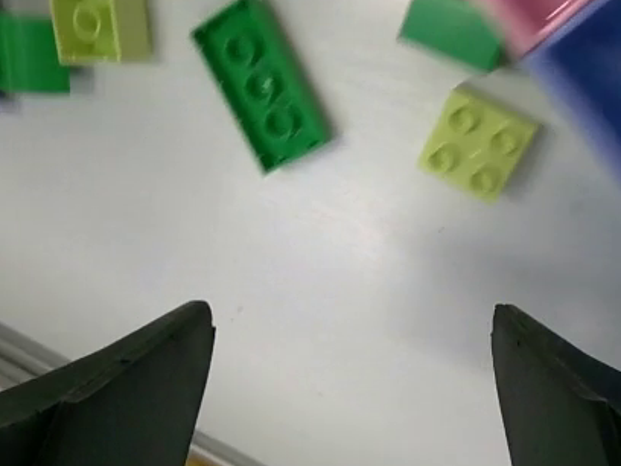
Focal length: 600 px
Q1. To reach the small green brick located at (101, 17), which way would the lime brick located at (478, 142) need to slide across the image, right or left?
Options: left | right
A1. left

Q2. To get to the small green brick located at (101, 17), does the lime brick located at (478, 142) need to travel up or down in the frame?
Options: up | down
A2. up

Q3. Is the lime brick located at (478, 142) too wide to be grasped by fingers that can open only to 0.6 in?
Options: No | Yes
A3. Yes

